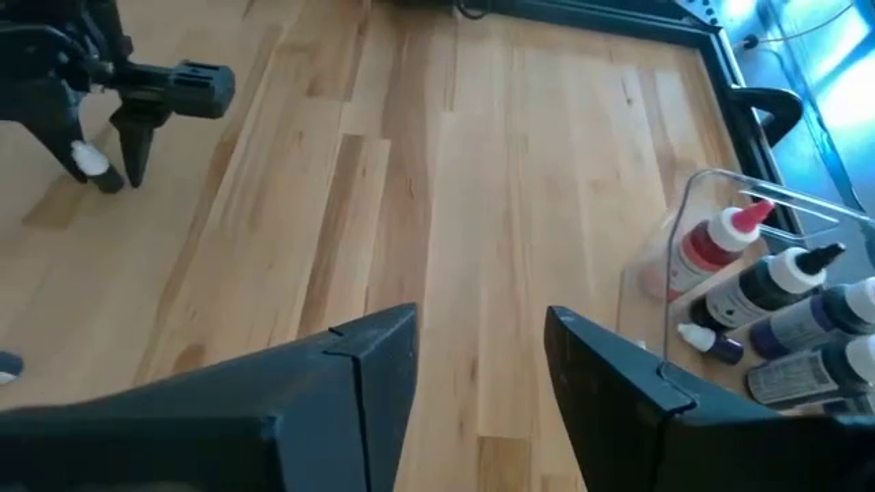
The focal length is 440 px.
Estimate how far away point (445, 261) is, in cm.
35.7
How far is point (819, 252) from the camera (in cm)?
27.0
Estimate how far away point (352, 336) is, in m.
0.08
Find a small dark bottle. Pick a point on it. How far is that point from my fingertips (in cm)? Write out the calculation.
Where the fingertips would meet: pixel (489, 322), depth ≈ 10.9 cm
Small dark bottle: pixel (775, 282), depth ≈ 28.6 cm
Forward = object depth - fingertip depth = 28.6 - 10.9 = 17.7 cm
Right of the fingertips ≈ 20.4 cm
Down from the fingertips ≈ 0.4 cm
Straight-line distance = √(forward² + right² + down²) = √(17.7² + 20.4² + 0.4²) = 27.0 cm
